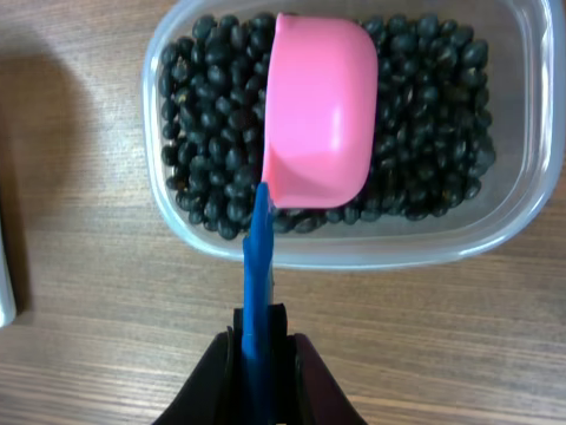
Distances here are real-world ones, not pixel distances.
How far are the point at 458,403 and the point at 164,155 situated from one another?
20.9 centimetres

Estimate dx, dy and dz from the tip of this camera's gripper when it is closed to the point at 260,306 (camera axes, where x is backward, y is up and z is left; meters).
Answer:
(0.010, 0.014, 0.000)

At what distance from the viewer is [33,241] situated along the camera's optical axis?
0.28 m

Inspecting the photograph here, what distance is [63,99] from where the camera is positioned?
0.26m

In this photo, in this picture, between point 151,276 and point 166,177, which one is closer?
point 166,177

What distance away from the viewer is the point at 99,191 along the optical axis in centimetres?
26.1

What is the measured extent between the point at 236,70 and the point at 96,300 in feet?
0.67

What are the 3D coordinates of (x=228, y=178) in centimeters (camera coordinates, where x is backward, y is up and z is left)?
(-16.4, 1.4, 2.4)

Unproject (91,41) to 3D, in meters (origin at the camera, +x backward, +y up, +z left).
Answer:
(-0.249, 0.115, 0.129)

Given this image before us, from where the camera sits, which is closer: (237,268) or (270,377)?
(270,377)

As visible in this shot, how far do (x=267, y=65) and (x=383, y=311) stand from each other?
0.492 feet

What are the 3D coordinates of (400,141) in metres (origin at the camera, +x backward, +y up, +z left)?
(-0.181, 0.033, -0.054)

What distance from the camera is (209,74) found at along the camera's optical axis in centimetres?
16.0

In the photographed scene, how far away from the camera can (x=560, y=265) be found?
20.1 centimetres

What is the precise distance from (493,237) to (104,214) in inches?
9.24

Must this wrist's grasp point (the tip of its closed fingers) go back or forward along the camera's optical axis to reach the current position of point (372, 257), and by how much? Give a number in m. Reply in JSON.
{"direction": "forward", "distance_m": 0.059}

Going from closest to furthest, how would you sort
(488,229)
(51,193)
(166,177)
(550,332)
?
(488,229) < (166,177) < (550,332) < (51,193)

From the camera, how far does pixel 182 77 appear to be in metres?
0.16

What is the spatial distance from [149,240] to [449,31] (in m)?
0.21

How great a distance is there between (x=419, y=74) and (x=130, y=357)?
0.844 ft

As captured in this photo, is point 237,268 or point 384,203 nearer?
point 384,203

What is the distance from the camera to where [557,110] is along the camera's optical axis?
0.13 metres

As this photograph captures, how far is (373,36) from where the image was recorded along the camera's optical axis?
0.17 m

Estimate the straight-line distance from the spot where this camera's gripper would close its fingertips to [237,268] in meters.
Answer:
0.15

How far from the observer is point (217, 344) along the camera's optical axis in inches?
3.27

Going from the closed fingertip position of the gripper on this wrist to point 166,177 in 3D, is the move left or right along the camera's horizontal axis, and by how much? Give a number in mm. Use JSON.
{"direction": "left", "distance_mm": 47}

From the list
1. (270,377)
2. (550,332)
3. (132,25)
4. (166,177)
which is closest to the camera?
(270,377)
